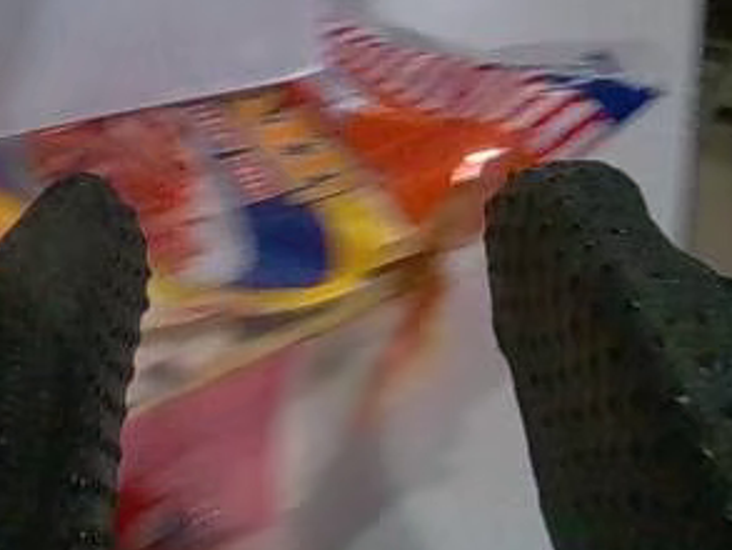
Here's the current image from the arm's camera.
At what distance from the camera does the spot at pixel 548,311 appear (cm)? -> 9.3 cm.
quick check: the spot at pixel 83,248 or the spot at pixel 578,18 closer to cam? -> The spot at pixel 83,248.
Of the spot at pixel 31,276 and the spot at pixel 356,63, which is a longer way from the camera? -> The spot at pixel 356,63.
What distance is the spot at pixel 545,201 from the camera at (cm)? -> 9.5 cm.
Find the distance between the spot at pixel 433,513 and the camera. I need it in cm. -> 16.0 cm.
What's the length of the vector from the spot at pixel 83,248 to the spot at pixel 545,201 (cm)? -> 4.2 cm.
